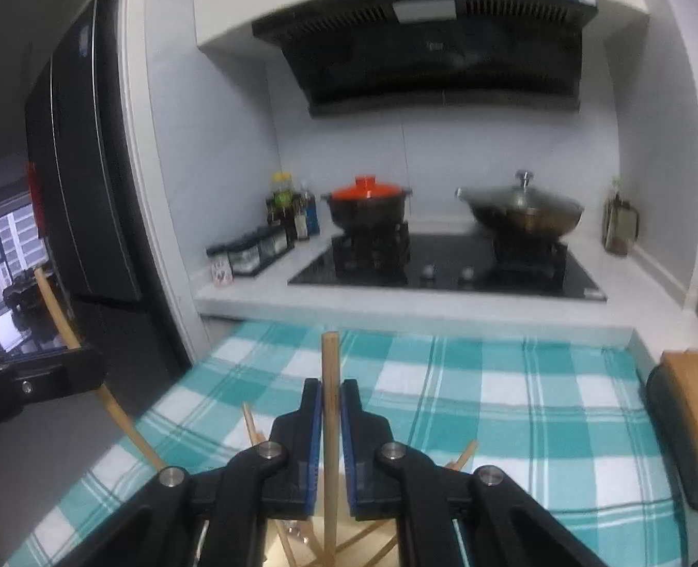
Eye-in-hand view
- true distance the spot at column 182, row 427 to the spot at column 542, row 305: 0.684 m.
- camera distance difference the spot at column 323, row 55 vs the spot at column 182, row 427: 0.327 m.
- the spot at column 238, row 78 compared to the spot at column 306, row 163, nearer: The spot at column 238, row 78.
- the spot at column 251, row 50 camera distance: 0.819 m.
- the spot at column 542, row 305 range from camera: 0.537 m.
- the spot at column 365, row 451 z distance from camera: 0.080 m.
